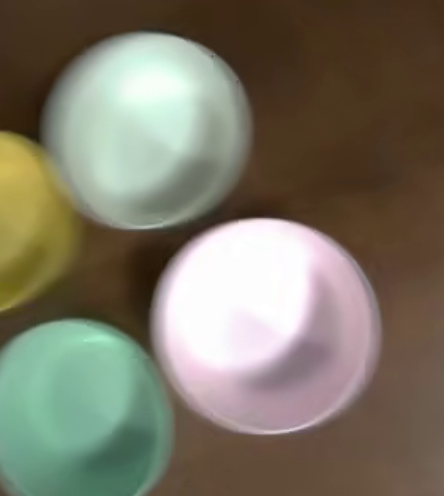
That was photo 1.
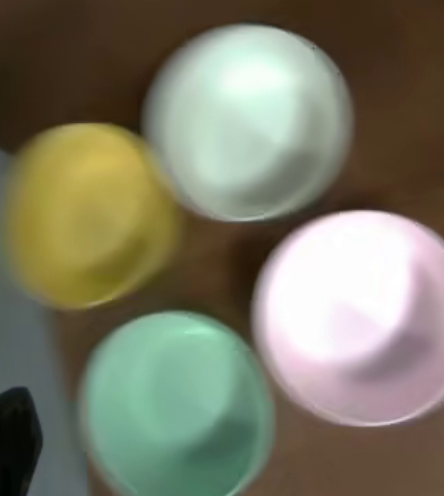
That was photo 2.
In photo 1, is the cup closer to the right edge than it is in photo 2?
No.

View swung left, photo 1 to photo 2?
Yes.

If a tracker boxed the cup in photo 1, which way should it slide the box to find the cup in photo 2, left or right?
Right.

